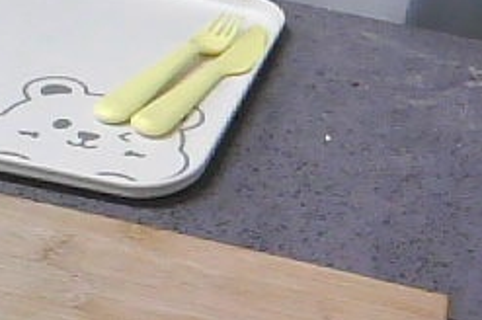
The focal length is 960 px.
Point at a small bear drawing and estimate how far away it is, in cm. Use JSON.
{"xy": [51, 129], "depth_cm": 52.5}
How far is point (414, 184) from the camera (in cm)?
54.7
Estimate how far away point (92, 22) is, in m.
0.644
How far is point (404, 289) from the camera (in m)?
0.436
